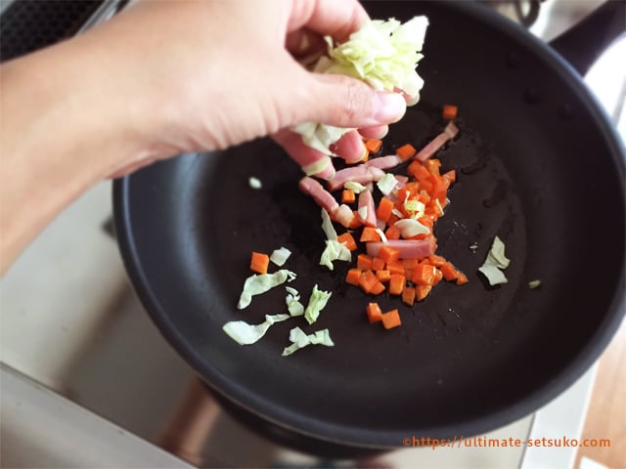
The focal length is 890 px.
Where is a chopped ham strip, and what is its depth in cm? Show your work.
Location: (437, 142)
Edges: (417, 159), (456, 126)
Size in pixels = sqrt((456 - 417)**2 + (159 - 126)**2) = 51 px
Physical size ~ 3.0 cm
Distance = focal length * physical size / size in pixels = 890 * 3.0 / 51 = 52.4 cm
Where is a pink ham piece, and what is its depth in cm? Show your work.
Location: (405, 247)
Edges: (366, 247), (436, 247)
Size in pixels = 436 - 366 = 70 px
Physical size ~ 3.8 cm
Distance = focal length * physical size / size in pixels = 890 * 3.8 / 70 = 48.3 cm
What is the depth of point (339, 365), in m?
0.468
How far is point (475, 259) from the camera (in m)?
0.488
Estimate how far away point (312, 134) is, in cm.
44.5
